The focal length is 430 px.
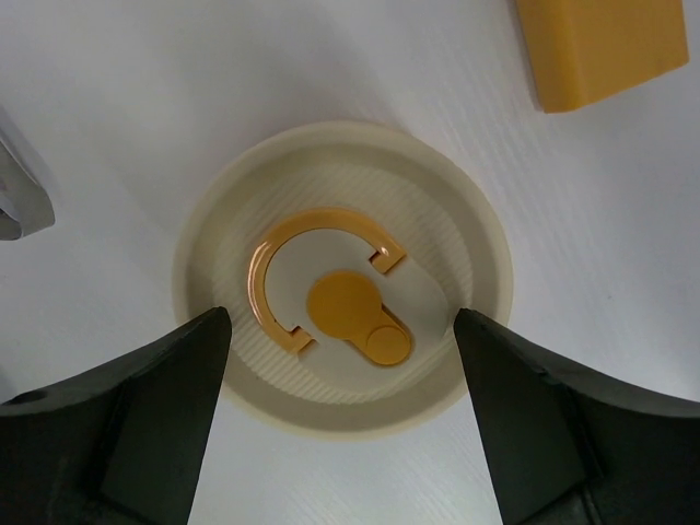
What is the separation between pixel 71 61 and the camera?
0.573ft

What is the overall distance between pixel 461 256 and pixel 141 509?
111mm

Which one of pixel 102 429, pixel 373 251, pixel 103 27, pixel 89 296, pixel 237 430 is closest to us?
pixel 102 429

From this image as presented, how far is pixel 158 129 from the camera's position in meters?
0.185

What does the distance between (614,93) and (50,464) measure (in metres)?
0.203

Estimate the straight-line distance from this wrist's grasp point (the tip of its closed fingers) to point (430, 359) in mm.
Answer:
33

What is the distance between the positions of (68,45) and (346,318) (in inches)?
6.30

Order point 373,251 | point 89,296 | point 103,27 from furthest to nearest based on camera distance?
point 89,296 > point 103,27 > point 373,251

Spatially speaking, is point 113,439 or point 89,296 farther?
point 89,296

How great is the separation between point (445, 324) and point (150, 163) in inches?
5.71

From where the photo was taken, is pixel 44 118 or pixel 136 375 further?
pixel 44 118

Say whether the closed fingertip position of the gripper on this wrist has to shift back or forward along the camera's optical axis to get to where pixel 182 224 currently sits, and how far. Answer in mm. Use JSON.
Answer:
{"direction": "forward", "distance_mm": 49}

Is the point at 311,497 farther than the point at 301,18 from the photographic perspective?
Yes

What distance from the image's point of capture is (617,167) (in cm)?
20.1

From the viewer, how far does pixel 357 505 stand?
0.843ft

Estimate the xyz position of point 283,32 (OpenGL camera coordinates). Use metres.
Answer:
(-0.028, 0.097, -0.176)

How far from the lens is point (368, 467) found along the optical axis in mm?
248

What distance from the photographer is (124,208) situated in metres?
0.195

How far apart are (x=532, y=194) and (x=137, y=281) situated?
0.639ft

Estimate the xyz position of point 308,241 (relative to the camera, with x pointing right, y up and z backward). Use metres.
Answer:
(-0.014, 0.008, -0.137)

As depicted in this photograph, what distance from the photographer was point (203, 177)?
0.631ft

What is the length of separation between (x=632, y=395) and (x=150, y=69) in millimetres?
200

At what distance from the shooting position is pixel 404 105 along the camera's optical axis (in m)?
0.187

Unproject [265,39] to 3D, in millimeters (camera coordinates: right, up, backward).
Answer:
(-36, 94, -176)

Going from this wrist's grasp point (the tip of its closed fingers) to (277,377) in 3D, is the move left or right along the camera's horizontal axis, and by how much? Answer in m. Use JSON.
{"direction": "left", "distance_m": 0.025}

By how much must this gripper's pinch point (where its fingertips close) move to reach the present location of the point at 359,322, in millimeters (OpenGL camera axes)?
(4, 1, 5)

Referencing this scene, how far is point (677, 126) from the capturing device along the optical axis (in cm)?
19.6
